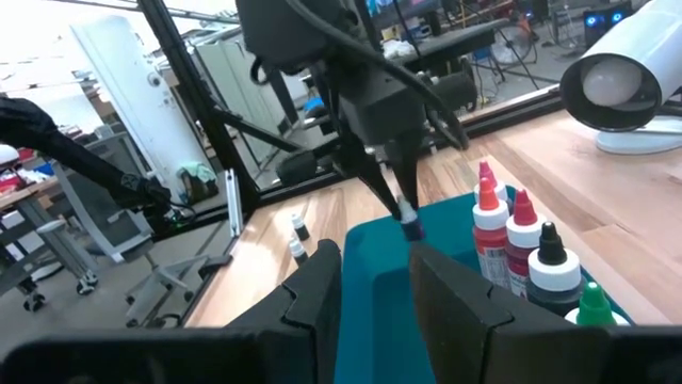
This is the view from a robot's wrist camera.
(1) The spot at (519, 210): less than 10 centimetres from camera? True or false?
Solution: False
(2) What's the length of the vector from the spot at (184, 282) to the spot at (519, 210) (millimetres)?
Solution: 2598 millimetres
